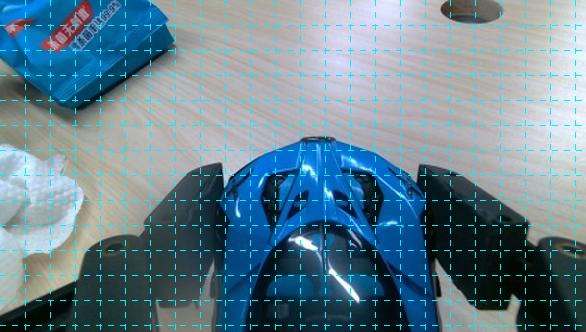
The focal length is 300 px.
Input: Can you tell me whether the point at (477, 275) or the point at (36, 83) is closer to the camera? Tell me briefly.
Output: The point at (477, 275).
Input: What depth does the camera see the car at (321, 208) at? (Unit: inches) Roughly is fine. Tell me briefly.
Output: Around 3 inches.
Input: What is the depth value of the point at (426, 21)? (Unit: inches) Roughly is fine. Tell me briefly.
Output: Close to 10 inches.
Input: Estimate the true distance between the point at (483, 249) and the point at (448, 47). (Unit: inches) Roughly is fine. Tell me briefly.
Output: Around 8 inches.
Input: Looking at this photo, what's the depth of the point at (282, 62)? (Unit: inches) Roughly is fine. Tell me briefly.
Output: Its depth is about 10 inches.
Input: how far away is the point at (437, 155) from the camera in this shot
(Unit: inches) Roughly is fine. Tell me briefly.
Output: About 7 inches.
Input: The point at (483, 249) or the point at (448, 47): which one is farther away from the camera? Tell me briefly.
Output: Farther: the point at (448, 47)
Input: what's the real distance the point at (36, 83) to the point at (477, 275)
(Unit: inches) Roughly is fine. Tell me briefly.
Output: Just about 12 inches.
